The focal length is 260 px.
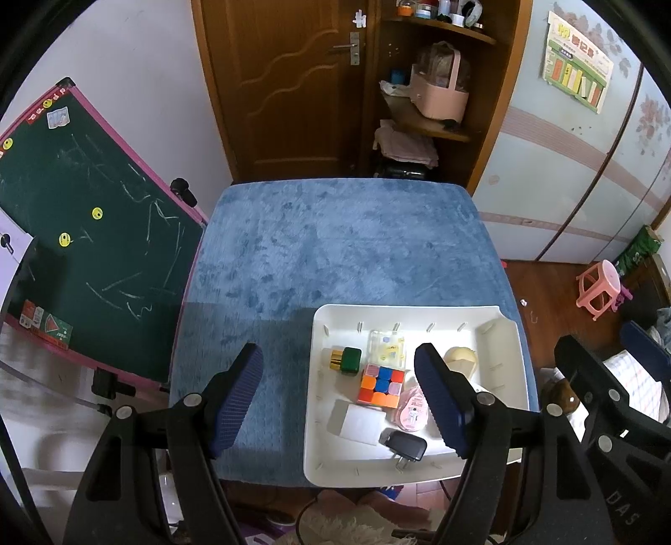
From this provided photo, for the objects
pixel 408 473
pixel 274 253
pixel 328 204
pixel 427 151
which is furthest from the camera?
pixel 427 151

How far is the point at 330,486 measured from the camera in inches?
8.82

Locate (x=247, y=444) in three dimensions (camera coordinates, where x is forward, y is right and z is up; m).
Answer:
(0.318, -0.135, -0.248)

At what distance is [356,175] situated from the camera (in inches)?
61.45

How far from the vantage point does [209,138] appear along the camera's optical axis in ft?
3.73

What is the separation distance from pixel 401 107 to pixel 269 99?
0.73 m

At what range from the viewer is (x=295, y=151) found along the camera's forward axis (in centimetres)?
141.9

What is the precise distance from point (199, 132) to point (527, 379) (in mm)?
1569

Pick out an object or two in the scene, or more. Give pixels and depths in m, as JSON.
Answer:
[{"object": "plush blue tabletop", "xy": [336, 252], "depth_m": 0.503}]

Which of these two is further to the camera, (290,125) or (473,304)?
(290,125)

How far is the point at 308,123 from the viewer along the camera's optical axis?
1.26m

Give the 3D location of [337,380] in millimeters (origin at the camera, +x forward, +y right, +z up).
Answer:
(376, 2, -153)

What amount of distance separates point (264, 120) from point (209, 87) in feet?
1.29

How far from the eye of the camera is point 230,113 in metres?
1.15

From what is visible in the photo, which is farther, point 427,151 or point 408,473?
point 427,151

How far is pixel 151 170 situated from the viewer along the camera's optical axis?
0.51 meters

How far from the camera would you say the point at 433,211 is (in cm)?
57.0

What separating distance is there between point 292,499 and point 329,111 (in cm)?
181.1
